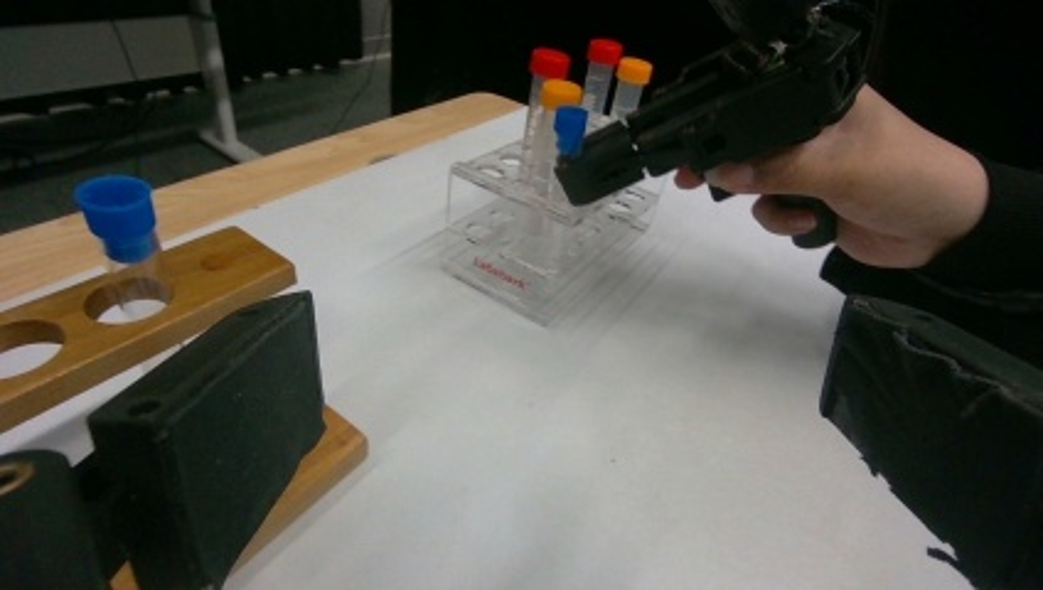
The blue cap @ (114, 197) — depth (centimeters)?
Around 14.1 cm.
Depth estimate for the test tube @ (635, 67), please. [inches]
The depth is 13.6 in.
